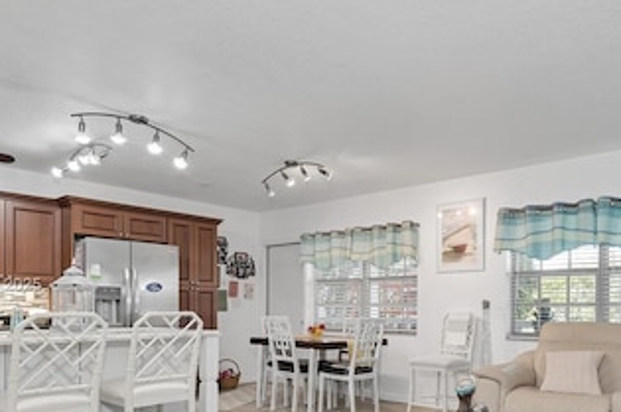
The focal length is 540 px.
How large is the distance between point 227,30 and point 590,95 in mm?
2251

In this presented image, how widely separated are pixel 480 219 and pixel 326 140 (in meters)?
1.88

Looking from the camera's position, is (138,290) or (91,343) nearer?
(91,343)

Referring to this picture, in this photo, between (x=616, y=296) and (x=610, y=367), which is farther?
(x=616, y=296)

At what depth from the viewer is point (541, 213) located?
15.9 ft

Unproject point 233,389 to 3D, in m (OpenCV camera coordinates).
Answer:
(-0.95, 2.39, 7.04)

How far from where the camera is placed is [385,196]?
648 centimetres

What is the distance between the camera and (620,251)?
4.37 m

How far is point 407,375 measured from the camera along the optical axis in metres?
5.92

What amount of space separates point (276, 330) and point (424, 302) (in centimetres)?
163

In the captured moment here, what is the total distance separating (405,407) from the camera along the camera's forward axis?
5537mm

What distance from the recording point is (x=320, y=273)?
7.43 metres

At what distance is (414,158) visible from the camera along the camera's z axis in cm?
504

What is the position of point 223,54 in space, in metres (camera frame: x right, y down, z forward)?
(-0.43, -0.81, 3.28)

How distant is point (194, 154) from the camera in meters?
5.38

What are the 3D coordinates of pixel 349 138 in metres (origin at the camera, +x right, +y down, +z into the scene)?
(0.36, -0.53, 4.60)

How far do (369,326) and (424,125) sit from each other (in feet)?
7.73

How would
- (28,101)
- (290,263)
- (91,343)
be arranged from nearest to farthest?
(91,343)
(28,101)
(290,263)

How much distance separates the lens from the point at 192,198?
745cm

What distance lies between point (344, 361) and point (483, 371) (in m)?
2.10

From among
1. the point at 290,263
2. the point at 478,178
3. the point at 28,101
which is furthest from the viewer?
the point at 290,263

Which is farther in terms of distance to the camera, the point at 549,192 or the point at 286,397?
the point at 286,397

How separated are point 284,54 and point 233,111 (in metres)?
1.03
